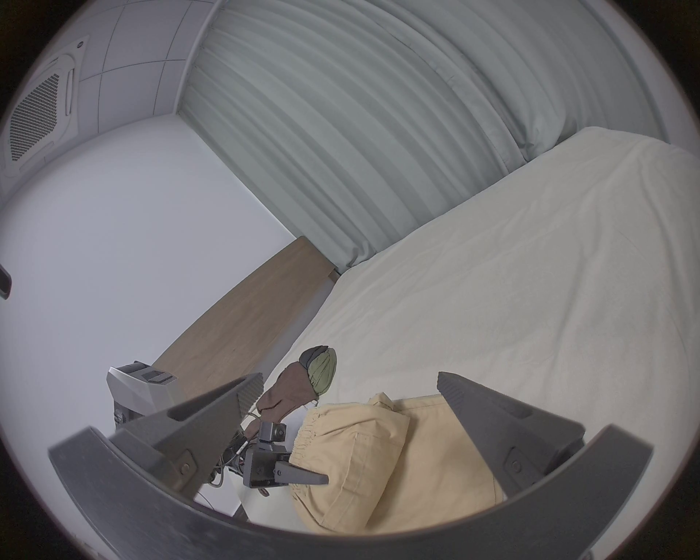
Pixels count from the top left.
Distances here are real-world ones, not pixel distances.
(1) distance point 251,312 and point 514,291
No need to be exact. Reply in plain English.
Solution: I'd say 116 centimetres.
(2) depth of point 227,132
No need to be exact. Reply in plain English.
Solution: It's roughly 113 centimetres from the lens.
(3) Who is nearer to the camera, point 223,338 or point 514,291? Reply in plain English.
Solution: Point 514,291 is nearer the lens.
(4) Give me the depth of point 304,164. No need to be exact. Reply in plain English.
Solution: Approximately 114 centimetres.
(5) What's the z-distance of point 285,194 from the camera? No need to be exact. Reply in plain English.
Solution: It's 133 centimetres away.
